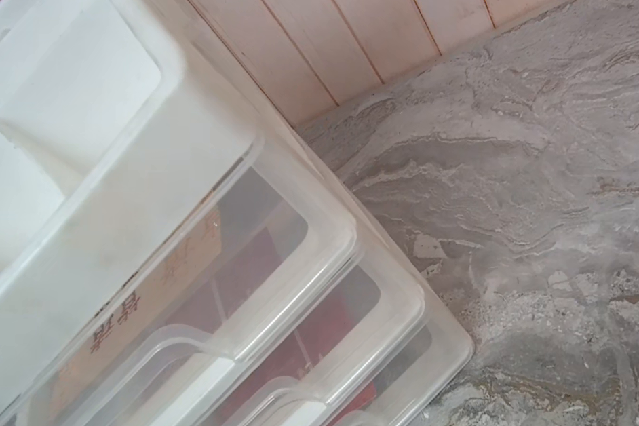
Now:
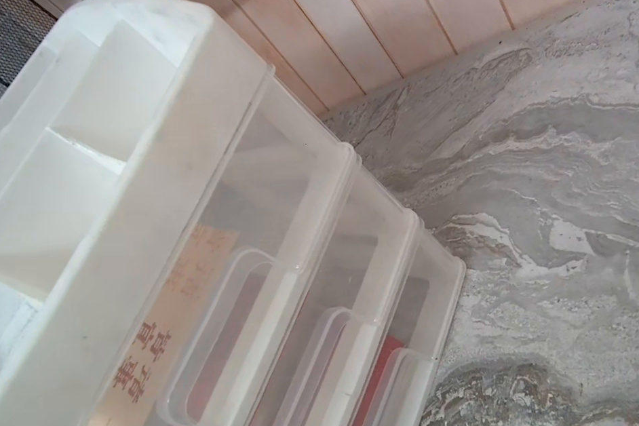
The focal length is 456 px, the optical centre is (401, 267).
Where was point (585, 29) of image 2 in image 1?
[435, 81]
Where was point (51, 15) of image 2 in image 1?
out of view
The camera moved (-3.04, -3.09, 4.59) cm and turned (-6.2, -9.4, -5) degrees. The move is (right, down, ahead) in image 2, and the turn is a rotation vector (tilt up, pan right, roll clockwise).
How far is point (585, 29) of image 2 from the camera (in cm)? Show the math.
In image 1: (435, 81)
Lens distortion: small, but non-square pixels can throw off triangulation
Depth by eye ~ 38.8 cm
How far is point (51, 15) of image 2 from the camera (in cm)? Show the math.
In image 1: out of view, so can't triangulate
Depth by eye ~ 58.8 cm
